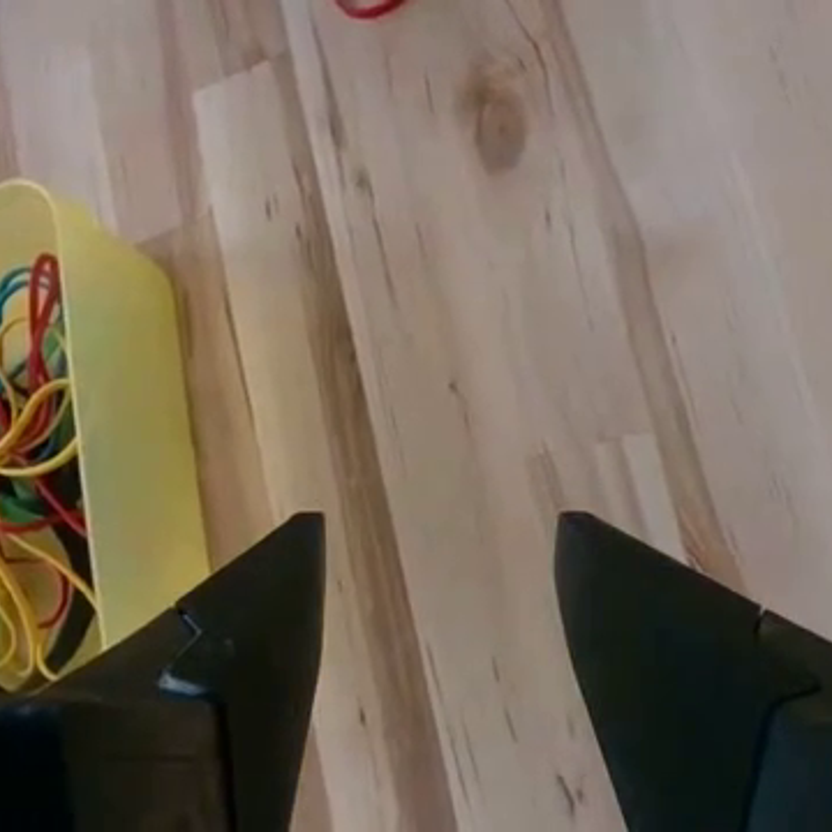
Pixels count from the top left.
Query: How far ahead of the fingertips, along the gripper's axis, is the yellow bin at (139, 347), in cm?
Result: 15.0 centimeters.
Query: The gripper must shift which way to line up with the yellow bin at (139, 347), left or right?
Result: Left.
